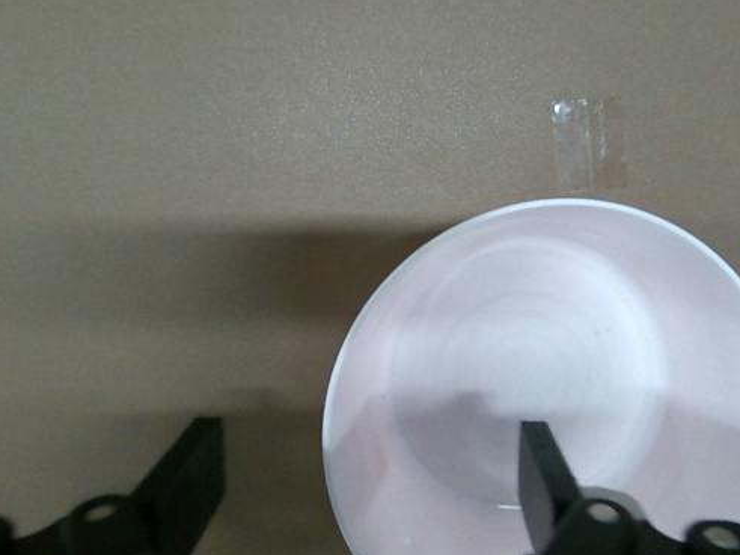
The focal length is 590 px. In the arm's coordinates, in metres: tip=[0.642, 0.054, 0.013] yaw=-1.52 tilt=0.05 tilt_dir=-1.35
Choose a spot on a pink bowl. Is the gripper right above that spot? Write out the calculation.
Pink bowl: pixel (570, 349)
Going straight down, the gripper lands at: (371, 438)
Error right in the image ≈ 0.061 m
Error up in the image ≈ 0.019 m
Image right, in the arm's axes = (cos(yaw), sin(yaw)) = (cos(-1.52), sin(-1.52)) = (0.051, -0.999)
Image up, in the arm's axes = (-sin(yaw), cos(yaw)) = (0.999, 0.051)
Move = error right × image right + error up × image up = 0.061 × (0.051, -0.999) + 0.019 × (0.999, 0.051) = (0.022, -0.060) m
New position = tip + move = (0.642, 0.054) + (0.022, -0.060) = (0.664, -0.006) m
Length of the move = √(0.022² + (-0.060)²) = 0.064 m
Lined up (within 0.02 m)? 0.064 ≥ 0.02, so no
